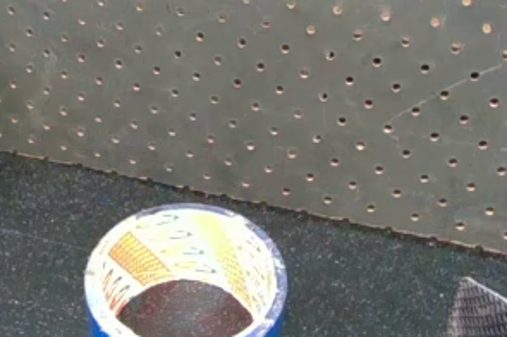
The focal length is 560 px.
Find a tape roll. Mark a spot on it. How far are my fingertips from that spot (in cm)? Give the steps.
Where the fingertips would meet: at (192, 290), depth ≈ 9.9 cm
Tape roll: at (184, 277), depth ≈ 29.1 cm
Forward = object depth − fingertip depth = 29.1 − 9.9 = 19.2 cm
Right of the fingertips ≈ -0.4 cm
Down from the fingertips ≈ 5.2 cm
Total distance = √(forward² + right² + down²) = √(19.2² + (-0.4)² + 5.2²) = 19.9 cm
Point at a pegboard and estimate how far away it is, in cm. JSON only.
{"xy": [403, 40], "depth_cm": 31.2}
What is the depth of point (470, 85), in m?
0.309
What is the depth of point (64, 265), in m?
0.317
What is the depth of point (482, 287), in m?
0.090
